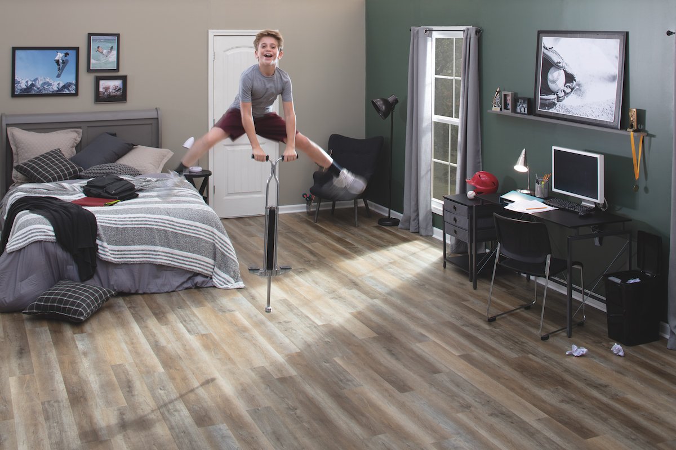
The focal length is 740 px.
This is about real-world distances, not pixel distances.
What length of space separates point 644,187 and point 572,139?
0.82m

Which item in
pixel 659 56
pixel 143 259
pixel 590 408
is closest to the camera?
pixel 590 408

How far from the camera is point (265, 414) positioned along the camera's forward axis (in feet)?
13.3

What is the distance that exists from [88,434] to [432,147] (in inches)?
193

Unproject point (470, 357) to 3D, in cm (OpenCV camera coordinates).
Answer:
(86, 86, 482)

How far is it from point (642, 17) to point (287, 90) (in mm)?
2850

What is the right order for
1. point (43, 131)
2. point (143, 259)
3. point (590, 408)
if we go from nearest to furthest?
point (590, 408)
point (143, 259)
point (43, 131)

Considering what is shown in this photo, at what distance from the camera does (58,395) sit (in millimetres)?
4227

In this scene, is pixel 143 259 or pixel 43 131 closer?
pixel 143 259

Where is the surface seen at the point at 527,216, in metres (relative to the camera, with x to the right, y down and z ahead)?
(1.56, -0.07, 6.08)

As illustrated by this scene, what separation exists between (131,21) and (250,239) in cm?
262

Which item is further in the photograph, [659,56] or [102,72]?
[102,72]

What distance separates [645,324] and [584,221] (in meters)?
0.81

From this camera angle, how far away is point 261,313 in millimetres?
5605

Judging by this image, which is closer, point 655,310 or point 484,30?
point 655,310

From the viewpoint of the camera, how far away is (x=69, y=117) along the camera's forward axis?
7.64 m

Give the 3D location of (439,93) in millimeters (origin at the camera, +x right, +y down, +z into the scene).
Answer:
(1036, -1354, 7582)

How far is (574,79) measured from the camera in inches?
223

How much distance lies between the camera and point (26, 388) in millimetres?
4289

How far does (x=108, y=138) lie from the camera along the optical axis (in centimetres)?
759

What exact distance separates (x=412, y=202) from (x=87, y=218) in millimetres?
3448

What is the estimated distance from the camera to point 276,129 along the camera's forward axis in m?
3.71

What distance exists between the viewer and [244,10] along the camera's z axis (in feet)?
26.9
